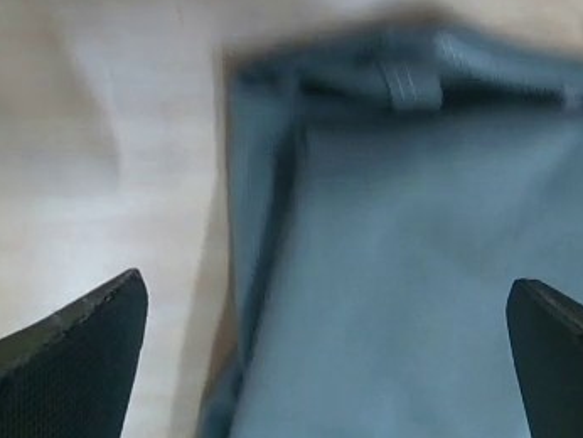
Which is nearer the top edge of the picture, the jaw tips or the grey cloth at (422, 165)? The grey cloth at (422, 165).
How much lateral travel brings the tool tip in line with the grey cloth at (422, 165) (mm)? 24 mm to the right.
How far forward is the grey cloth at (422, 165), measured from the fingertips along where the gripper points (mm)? Approx. 39 mm.
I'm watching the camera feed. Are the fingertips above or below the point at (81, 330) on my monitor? Above.
